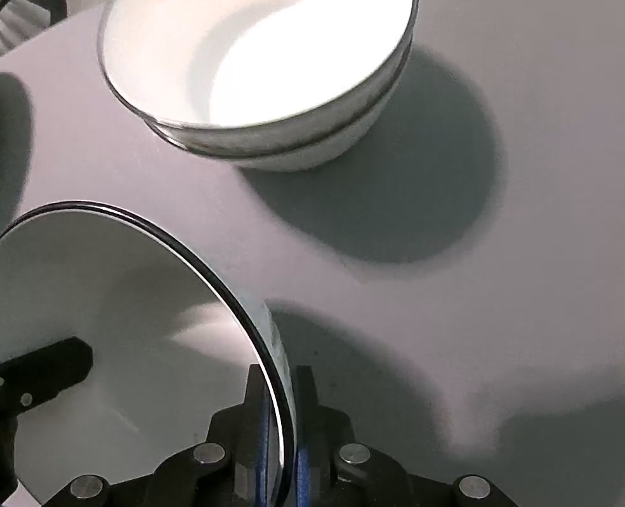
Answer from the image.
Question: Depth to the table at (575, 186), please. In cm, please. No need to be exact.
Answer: Approximately 16 cm.

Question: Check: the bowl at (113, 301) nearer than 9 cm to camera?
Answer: no

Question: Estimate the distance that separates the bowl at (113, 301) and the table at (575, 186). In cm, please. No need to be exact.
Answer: Estimated: 21 cm.

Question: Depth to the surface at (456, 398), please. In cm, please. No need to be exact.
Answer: 15 cm.

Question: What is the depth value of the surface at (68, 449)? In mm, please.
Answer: It's about 113 mm away.

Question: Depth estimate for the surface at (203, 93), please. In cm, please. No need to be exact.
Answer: Roughly 15 cm.

